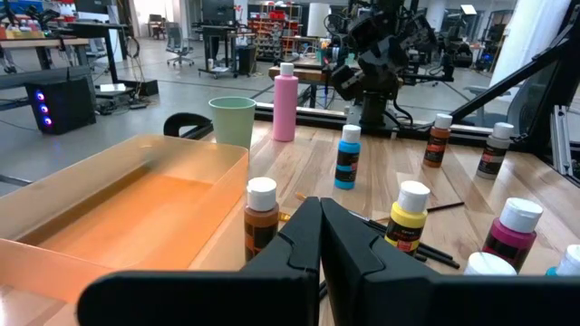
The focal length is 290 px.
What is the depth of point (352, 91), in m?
0.56
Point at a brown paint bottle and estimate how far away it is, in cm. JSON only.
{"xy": [260, 211], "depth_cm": 26.6}
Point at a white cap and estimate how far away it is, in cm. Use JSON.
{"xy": [522, 212], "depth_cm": 25.1}
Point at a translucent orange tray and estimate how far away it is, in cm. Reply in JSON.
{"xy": [128, 211], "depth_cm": 36.0}
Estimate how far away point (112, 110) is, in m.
3.46
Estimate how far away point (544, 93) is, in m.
0.71
